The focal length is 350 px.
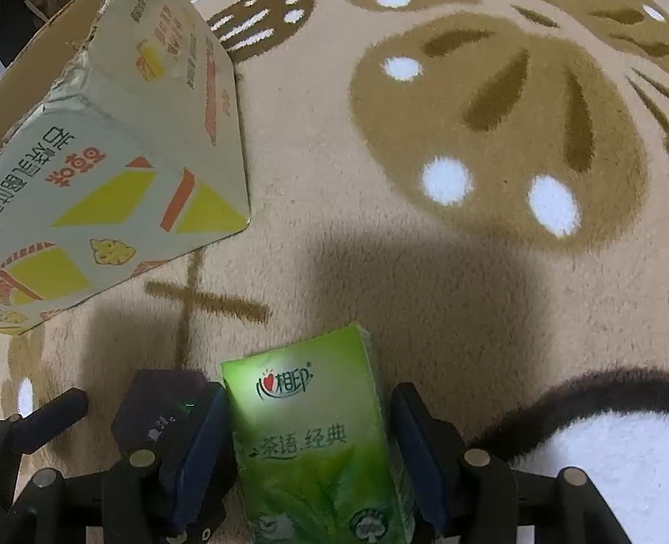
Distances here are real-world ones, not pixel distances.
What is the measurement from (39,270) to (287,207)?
13.3 centimetres

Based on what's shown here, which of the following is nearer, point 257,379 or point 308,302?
point 257,379

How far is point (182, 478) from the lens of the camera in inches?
2.56

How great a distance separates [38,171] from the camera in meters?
0.081

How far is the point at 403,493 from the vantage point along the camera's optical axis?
0.297 ft

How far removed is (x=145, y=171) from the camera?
105mm

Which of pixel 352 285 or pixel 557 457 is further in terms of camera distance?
pixel 352 285

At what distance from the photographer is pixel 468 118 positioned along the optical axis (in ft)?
0.477

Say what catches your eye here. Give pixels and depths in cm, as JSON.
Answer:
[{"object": "open cardboard box", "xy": [94, 189], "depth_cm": 10.2}, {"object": "green tissue pack", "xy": [319, 446], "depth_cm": 9.6}, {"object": "dark box", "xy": [151, 406], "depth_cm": 14.5}]

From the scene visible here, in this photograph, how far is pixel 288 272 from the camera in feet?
0.484

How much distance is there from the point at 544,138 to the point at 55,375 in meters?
0.313

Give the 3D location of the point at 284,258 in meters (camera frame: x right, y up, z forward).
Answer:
(-0.021, 0.006, 0.150)

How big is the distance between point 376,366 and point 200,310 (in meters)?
0.089

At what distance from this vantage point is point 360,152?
0.155 metres

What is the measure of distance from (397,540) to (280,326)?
0.093 metres

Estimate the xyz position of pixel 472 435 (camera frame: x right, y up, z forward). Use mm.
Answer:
(49, -56, 107)

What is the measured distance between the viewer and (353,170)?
15.4 cm

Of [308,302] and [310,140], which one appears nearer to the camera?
[308,302]
